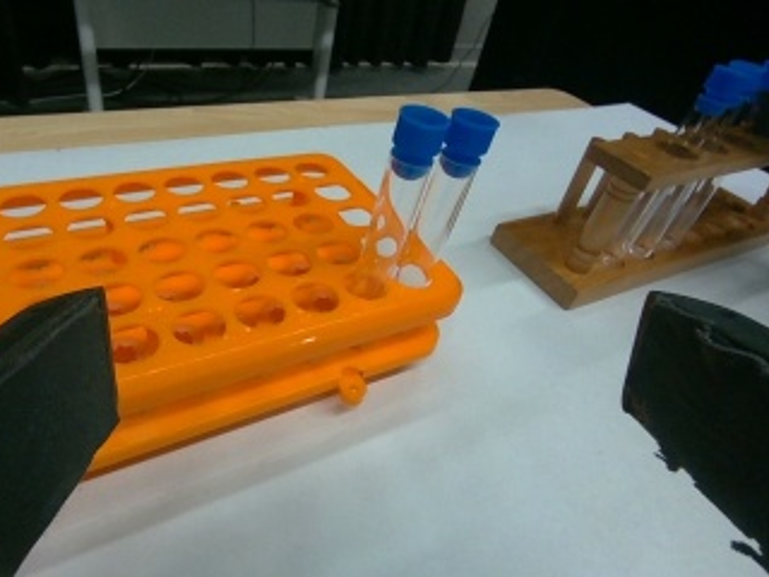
Any idea how wide the blue cap near (419,131) is? Roughly is fine. Tell me briefly.
Roughly 15 millimetres.
Range to the blue cap near (419,131)? Roughly is fine. Tell me briefly.
157 millimetres.
